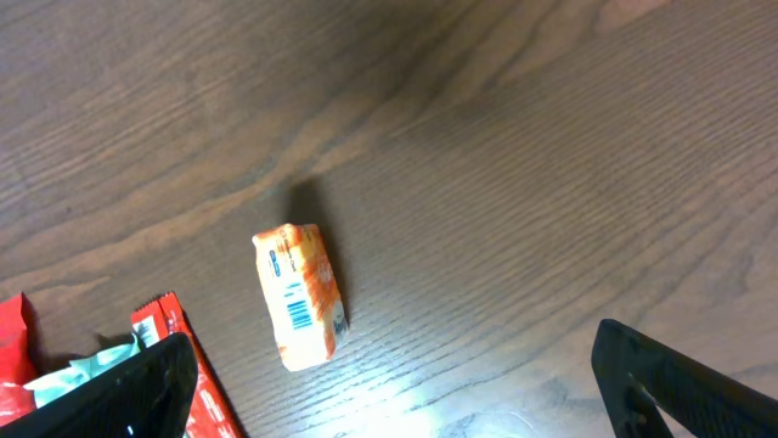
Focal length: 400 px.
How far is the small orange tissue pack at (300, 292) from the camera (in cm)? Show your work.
Real size ≈ 7.4 cm
Edges: (283, 225), (319, 362)
Apparent size = √((319 − 283)² + (362 − 225)²) = 142 px
Depth = focal length × real size / apparent size = 400 × 7.4 / 142 = 20.8 cm
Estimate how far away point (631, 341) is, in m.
0.081
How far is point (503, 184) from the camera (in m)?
0.248
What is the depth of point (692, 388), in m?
0.065
